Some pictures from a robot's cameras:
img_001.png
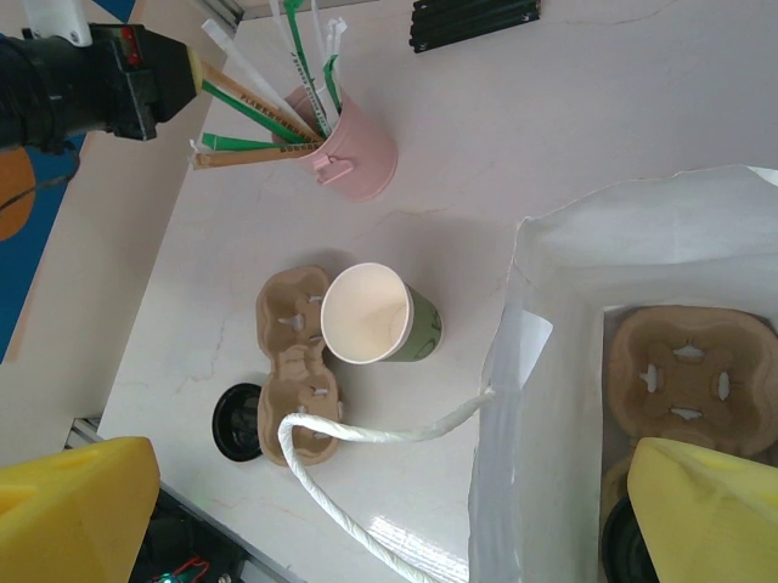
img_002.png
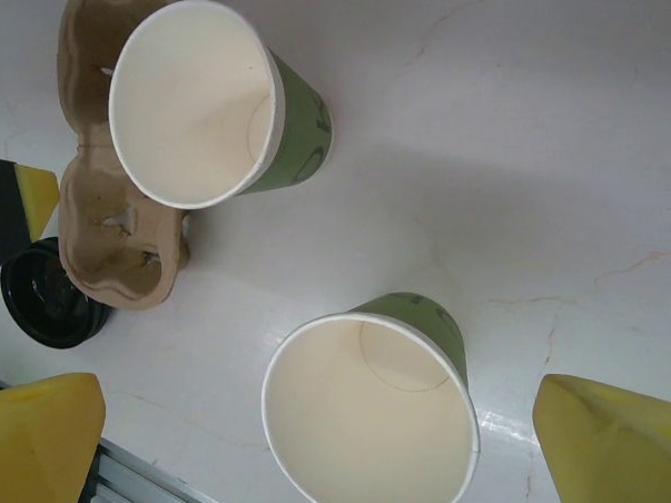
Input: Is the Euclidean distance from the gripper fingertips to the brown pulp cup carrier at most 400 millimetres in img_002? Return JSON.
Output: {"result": true}
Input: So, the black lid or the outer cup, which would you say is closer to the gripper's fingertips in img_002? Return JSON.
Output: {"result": "outer cup"}
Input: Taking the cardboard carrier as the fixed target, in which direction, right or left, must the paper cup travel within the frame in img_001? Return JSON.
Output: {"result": "right"}
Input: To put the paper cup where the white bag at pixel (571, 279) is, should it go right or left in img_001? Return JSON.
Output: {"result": "right"}
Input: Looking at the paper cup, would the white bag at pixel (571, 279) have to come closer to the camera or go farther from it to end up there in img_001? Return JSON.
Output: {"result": "farther"}
